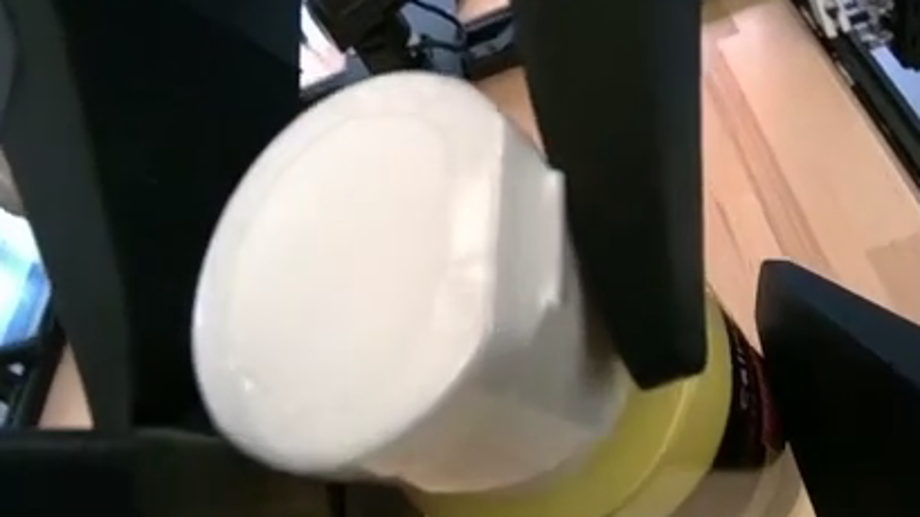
Query: If the gripper were to line up with the white cap at [379, 282], would it shift left or right?
Result: left
